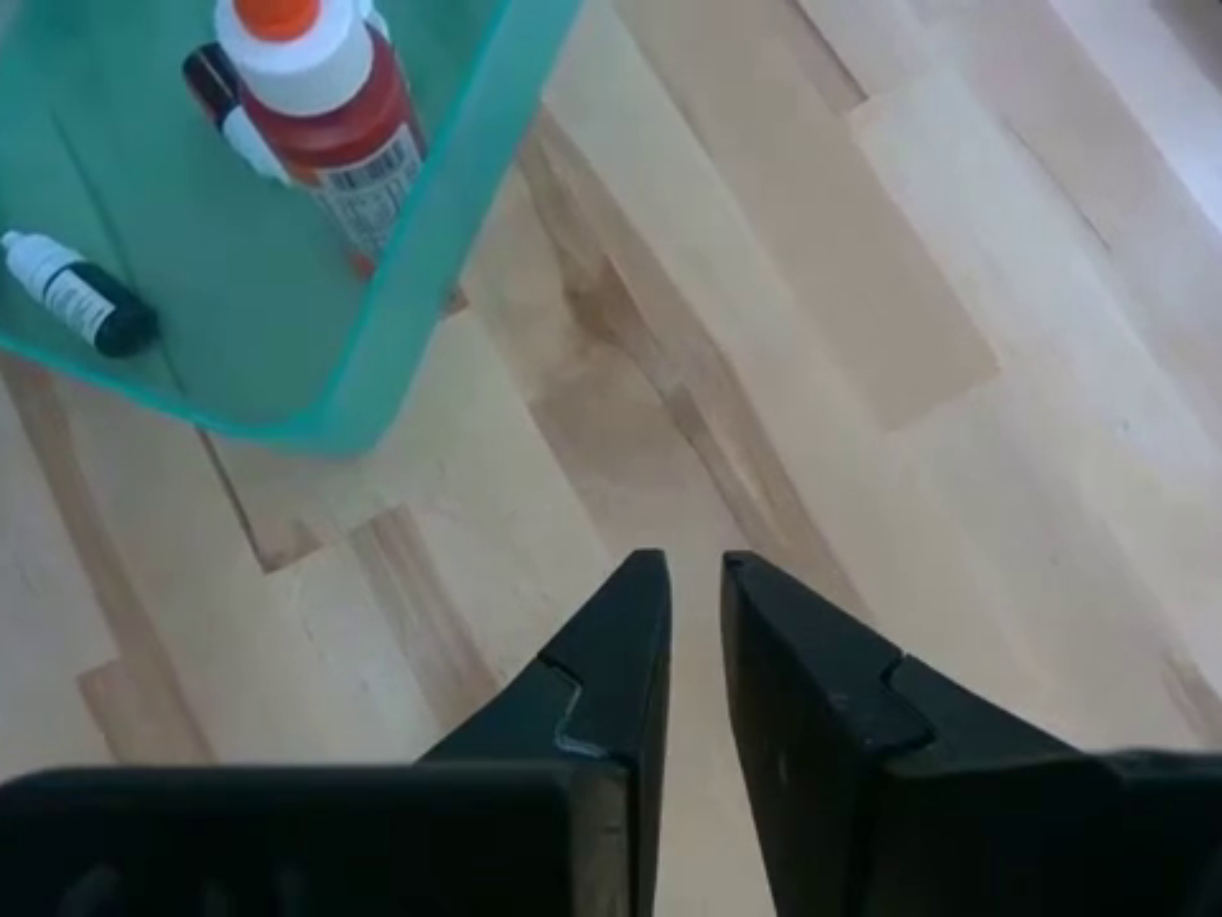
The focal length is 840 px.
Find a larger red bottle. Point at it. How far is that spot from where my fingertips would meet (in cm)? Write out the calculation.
Where the fingertips would meet: at (711, 599), depth ~ 10.9 cm
Larger red bottle: at (314, 59), depth ~ 15.8 cm
Ahead = object depth - fingertip depth = 15.8 - 10.9 = 4.9 cm
Right of the fingertips ~ -7.1 cm
Down from the fingertips ~ -9.5 cm
Straight-line distance = sqrt(ahead**2 + right**2 + down**2) = sqrt(4.9**2 + (-7.1)**2 + (-9.5)**2) = 12.8 cm
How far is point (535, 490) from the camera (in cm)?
24.1
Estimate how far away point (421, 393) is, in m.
0.25
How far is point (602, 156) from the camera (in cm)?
26.3
